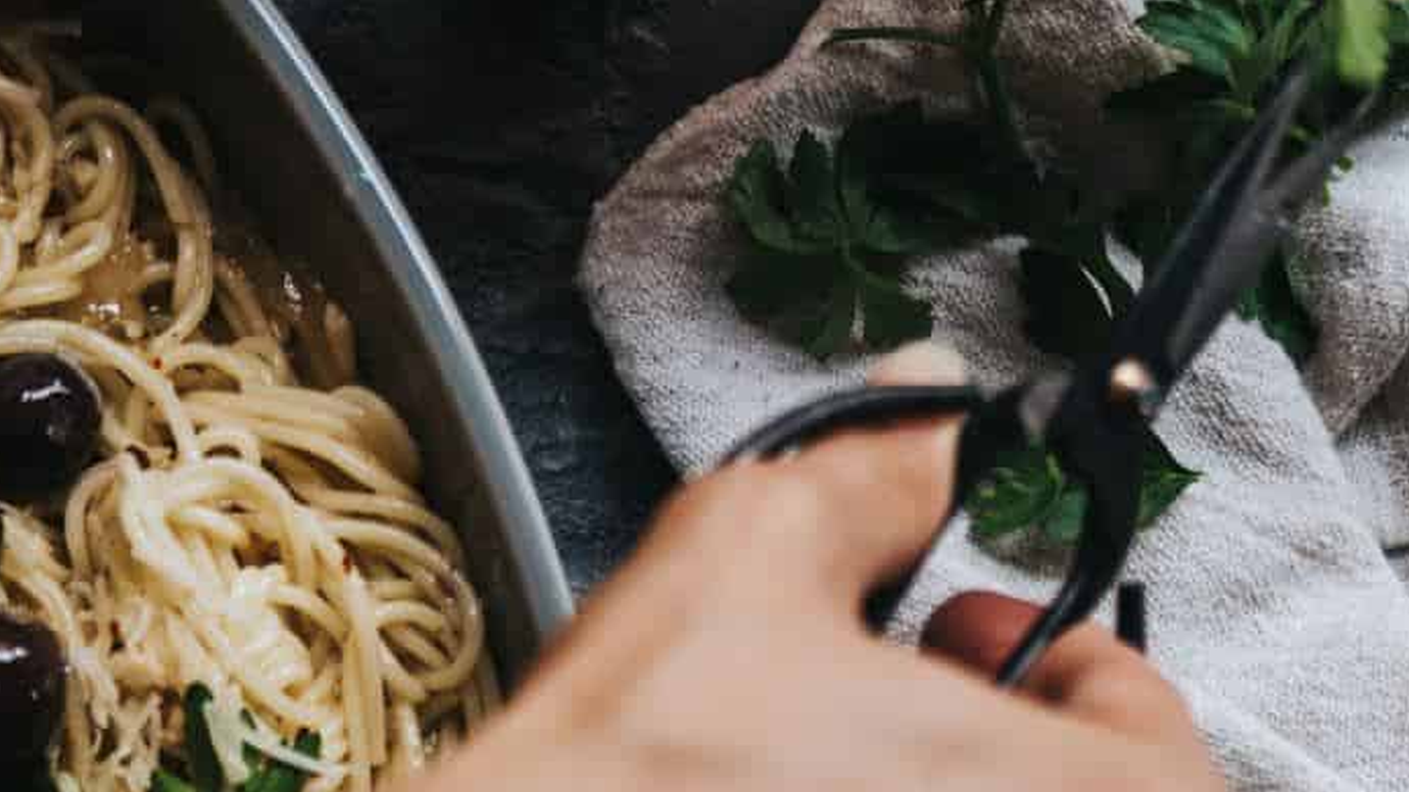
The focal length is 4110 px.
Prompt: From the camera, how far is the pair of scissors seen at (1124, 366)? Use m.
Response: Its depth is about 0.497 meters.

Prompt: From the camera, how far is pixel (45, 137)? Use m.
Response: Its depth is about 0.611 meters.

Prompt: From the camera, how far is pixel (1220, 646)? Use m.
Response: Its depth is about 0.615 meters.

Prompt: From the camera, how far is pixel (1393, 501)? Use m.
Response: Its depth is about 0.627 meters.

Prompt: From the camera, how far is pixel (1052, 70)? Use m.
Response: Its depth is about 0.615 meters.

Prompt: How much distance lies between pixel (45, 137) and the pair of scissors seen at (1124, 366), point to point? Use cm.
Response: That's roughly 18.3 centimeters.

